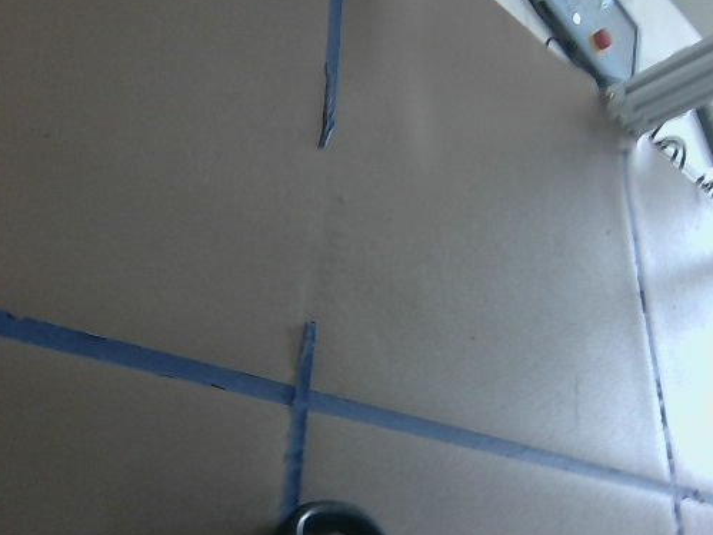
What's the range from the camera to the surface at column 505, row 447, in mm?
421 mm

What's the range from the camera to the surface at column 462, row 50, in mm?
532 mm

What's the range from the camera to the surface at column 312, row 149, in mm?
381 mm

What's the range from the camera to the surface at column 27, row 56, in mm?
281 mm

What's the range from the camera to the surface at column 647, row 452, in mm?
545 mm

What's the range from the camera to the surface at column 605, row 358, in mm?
541 mm

